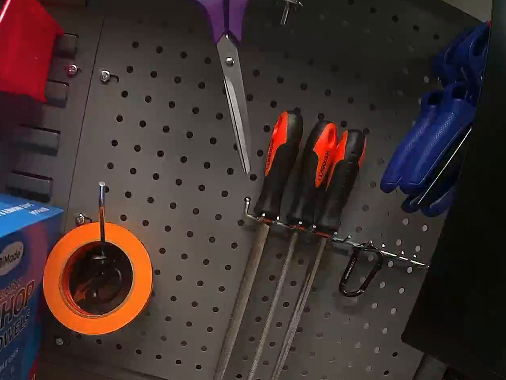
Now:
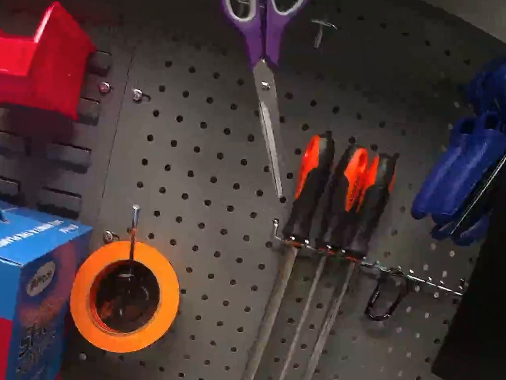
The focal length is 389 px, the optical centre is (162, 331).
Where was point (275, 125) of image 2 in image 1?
[241, 101]
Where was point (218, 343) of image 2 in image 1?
[194, 324]
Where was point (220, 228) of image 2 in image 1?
[191, 207]
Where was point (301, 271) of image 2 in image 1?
[273, 248]
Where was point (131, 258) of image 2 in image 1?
[102, 239]
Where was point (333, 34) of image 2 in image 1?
[299, 11]
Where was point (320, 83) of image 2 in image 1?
[287, 60]
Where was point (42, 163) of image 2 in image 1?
[11, 147]
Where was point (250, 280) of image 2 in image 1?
[223, 259]
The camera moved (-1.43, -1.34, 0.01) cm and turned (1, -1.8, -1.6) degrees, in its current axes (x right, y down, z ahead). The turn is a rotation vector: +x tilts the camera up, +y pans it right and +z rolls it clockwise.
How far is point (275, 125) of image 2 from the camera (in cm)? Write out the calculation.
Same point in image 1: (241, 101)
Lens distortion: too large to triangulate
Depth ≈ 31.7 cm
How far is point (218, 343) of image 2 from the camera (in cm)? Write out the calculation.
Same point in image 1: (194, 324)
Lens distortion: small
With the camera's turn undone = (194, 324) rotated by (-1, 1.8, 1.6) degrees = (206, 332)
Disparity in x = 206 - 218 = -12 px
Pixels from centre = 206 - 162 = 44 px
Depth = (focal length × move right - pixels from centre × move ahead) / disparity = (389 × (-1.43) - 44 × 0.01) / (-12) = (-556.27 - 0.44) / (-12) = -556.71 / (-12) = 46.4 cm
